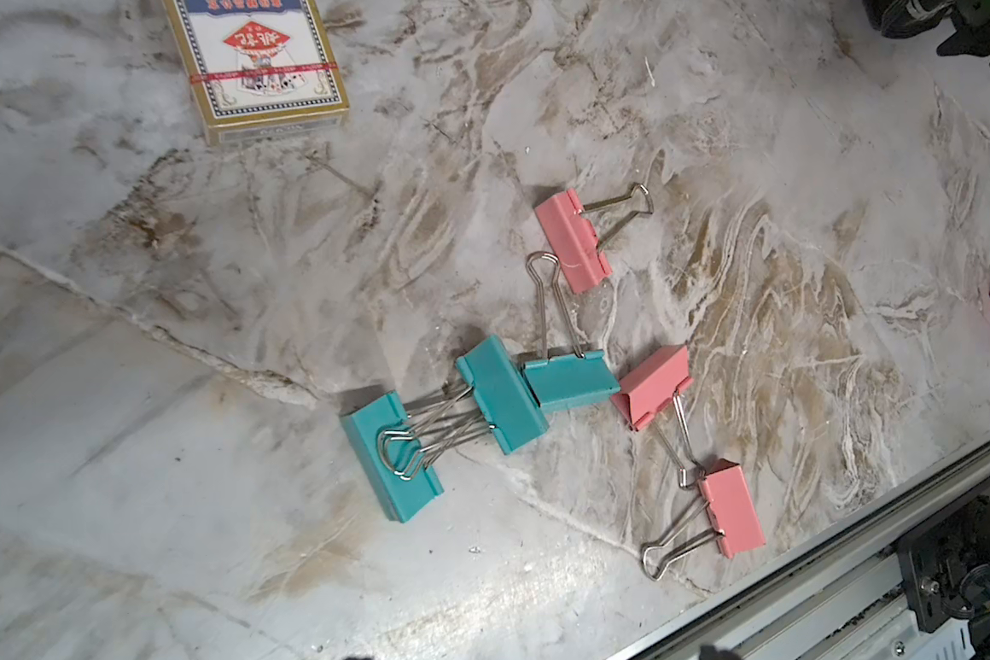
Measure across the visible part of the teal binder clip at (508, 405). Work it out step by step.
True span ≈ 5.0 cm
Edge pixels: (474, 348), (529, 441)
Span in pixels = √((529 - 474)² + (441 - 348)²) = 108 px
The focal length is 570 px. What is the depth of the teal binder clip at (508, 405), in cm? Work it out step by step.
Distance = focal length · true span / span in pixels = 570 · 5.0 / 108 = 26.4 cm
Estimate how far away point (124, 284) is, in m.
0.225
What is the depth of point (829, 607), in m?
0.399
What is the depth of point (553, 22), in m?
0.334
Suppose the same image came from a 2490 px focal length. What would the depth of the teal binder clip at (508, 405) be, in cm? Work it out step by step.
Distance = focal length · true span / span in pixels = 2490 · 5.0 / 108 = 115.3 cm
